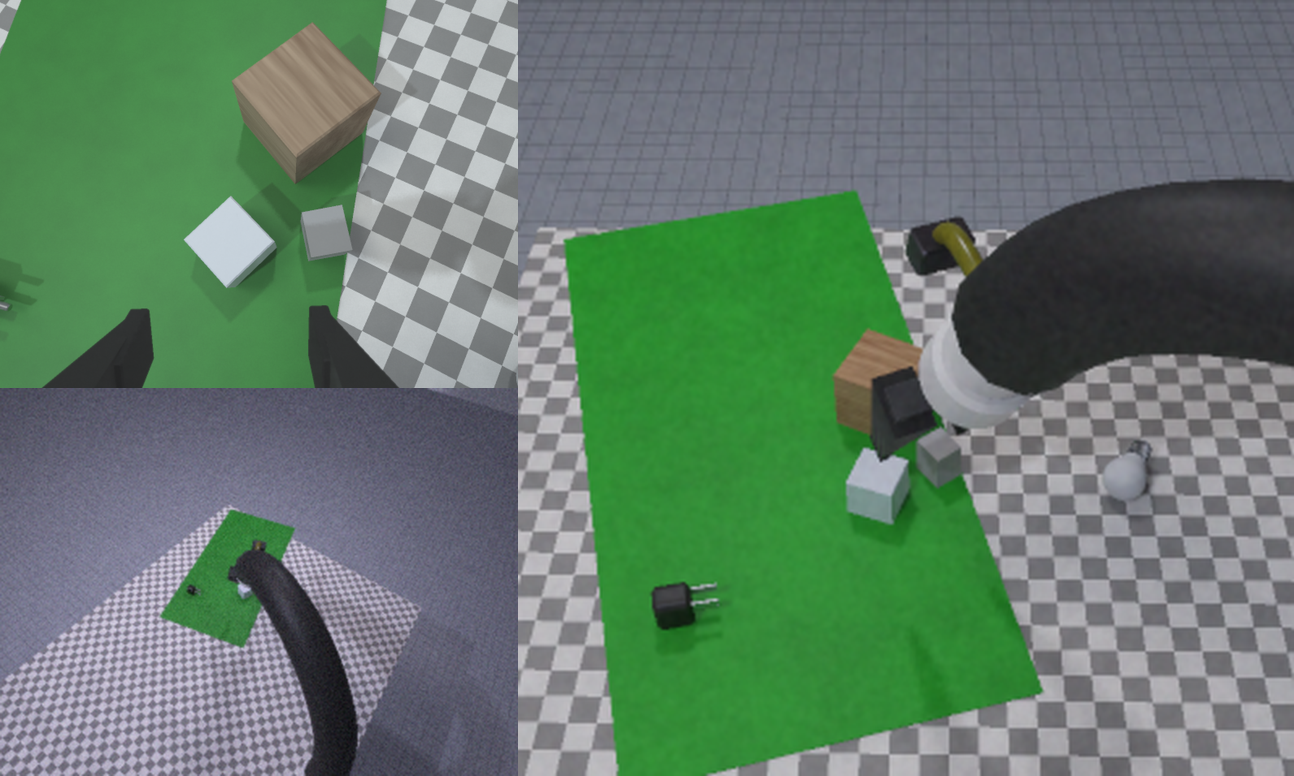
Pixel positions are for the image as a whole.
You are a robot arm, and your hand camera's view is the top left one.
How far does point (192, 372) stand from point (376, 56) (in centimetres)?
24.4

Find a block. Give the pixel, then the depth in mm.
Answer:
(325,233), 214 mm

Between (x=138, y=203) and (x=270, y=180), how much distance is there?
0.09m

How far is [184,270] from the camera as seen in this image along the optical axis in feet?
0.81

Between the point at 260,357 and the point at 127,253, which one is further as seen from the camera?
the point at 127,253

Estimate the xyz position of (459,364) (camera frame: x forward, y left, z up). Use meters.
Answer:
(0.224, -0.118, -0.100)

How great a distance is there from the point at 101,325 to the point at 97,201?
8.2 cm

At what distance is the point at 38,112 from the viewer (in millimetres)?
284

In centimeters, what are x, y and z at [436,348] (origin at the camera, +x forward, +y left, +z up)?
(22.7, -10.5, -9.2)

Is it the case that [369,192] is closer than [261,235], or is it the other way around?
[261,235]

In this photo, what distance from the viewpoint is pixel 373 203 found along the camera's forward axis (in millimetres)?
250

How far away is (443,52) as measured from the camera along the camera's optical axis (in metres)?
0.27

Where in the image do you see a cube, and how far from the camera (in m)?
[230,243], 0.213 m

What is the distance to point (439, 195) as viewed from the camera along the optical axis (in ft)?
0.81

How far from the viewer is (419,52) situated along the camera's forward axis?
27.2 cm

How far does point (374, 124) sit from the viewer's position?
26.2 cm

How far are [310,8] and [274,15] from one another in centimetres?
2.7

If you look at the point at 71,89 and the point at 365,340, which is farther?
the point at 71,89

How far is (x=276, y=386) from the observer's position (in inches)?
8.98
